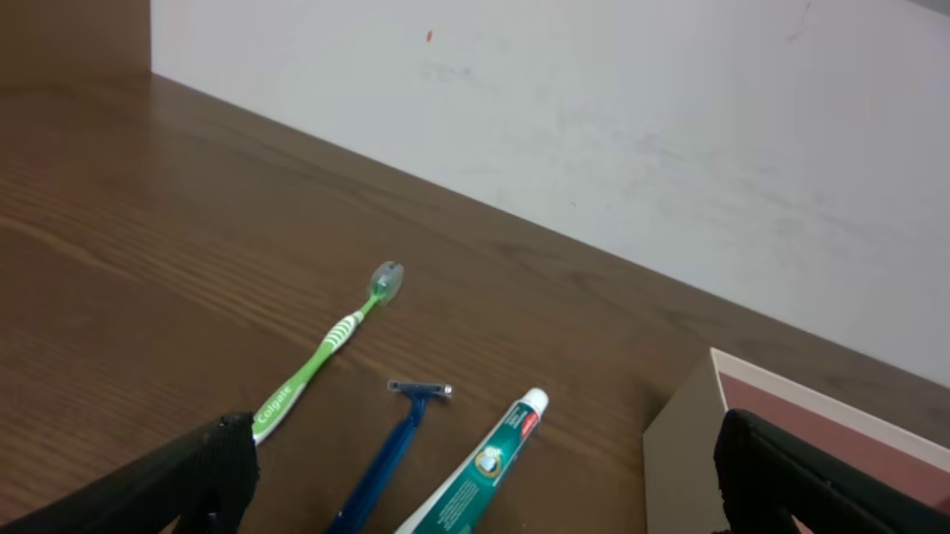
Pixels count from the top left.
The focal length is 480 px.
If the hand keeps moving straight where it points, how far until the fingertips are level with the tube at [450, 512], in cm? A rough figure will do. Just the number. 10
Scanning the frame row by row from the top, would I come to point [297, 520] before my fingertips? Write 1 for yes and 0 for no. 0
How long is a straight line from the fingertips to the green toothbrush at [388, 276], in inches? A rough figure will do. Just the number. 12
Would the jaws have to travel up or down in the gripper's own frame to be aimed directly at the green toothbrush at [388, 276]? down
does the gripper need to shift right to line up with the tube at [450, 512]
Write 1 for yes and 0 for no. 0
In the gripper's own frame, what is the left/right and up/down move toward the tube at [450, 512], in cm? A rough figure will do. left 1 / down 15
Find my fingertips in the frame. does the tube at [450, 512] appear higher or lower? lower
